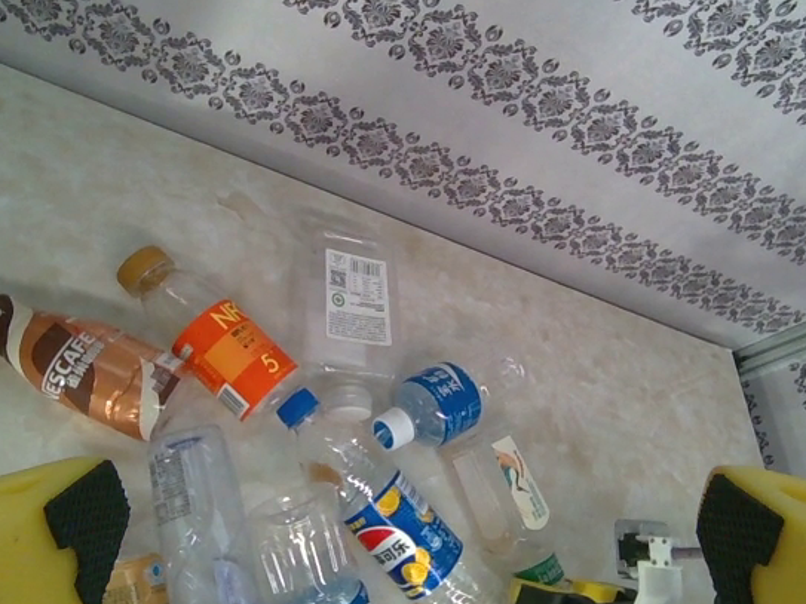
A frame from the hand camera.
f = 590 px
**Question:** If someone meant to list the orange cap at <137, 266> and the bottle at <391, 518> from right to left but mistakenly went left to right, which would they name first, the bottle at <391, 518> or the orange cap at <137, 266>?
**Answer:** The orange cap

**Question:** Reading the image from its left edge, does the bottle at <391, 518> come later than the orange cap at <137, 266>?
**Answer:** Yes

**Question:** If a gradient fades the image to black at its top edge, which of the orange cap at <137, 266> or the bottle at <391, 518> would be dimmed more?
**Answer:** The orange cap

